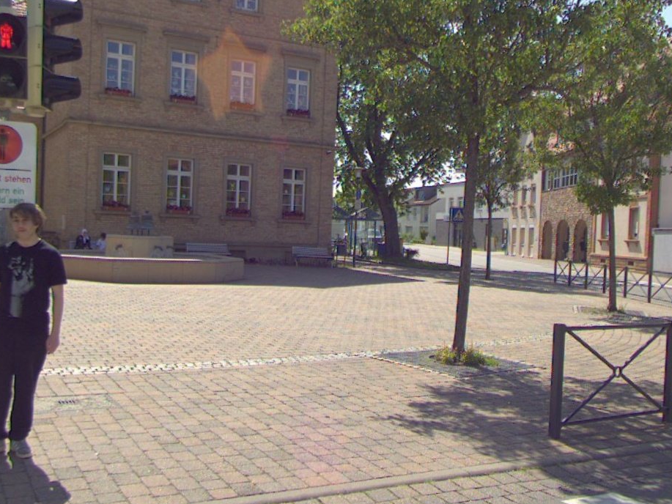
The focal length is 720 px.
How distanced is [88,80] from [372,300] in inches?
633

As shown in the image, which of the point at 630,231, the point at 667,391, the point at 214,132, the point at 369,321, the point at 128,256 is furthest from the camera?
the point at 630,231

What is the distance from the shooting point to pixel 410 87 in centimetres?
938

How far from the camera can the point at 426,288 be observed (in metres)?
19.3

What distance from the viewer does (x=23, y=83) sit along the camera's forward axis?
485 centimetres

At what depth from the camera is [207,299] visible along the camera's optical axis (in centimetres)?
1429

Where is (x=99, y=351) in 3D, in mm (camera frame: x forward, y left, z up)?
(8360, 2792, -1128)

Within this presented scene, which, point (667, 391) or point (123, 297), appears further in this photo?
point (123, 297)

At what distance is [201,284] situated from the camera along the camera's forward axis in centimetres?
1681

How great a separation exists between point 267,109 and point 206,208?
478 cm

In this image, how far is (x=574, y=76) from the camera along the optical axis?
8.85 metres

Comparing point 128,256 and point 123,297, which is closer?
point 123,297

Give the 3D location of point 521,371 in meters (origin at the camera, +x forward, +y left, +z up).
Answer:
(8.79, -2.21, -1.37)

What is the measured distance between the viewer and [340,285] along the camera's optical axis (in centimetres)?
1863

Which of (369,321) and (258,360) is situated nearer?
(258,360)

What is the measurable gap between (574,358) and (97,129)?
70.0 ft

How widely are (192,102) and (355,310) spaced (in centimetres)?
1674

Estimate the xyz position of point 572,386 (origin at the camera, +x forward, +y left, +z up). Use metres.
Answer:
(8.13, -2.60, -1.42)

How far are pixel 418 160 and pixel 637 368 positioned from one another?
29207mm

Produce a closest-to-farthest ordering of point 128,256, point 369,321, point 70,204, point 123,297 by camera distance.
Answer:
point 369,321, point 123,297, point 128,256, point 70,204

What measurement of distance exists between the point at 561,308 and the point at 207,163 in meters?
16.4

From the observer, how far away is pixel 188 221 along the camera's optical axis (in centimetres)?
2841

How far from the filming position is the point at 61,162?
26754mm
